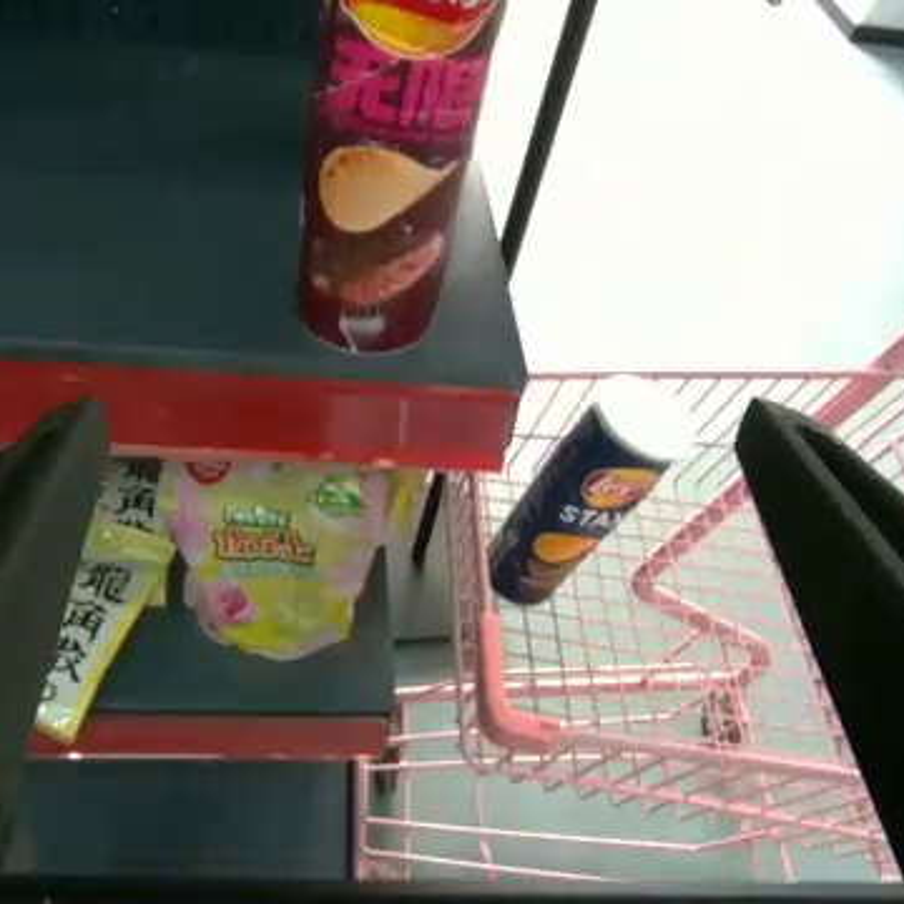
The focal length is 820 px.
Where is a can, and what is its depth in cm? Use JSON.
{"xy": [613, 455], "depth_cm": 52.0}
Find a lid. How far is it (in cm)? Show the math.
Pixel: (646, 418)
Edge pixels: (595, 392), (691, 440)
Size in pixels = √((691 − 595)² + (440 − 392)²) = 107 px
Real size ≈ 6.9 cm
Depth = focal length × real size / size in pixels = 820 × 6.9 / 107 = 52.9 cm
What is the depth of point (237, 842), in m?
0.970
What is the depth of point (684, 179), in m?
2.285
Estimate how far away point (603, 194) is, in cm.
221.2
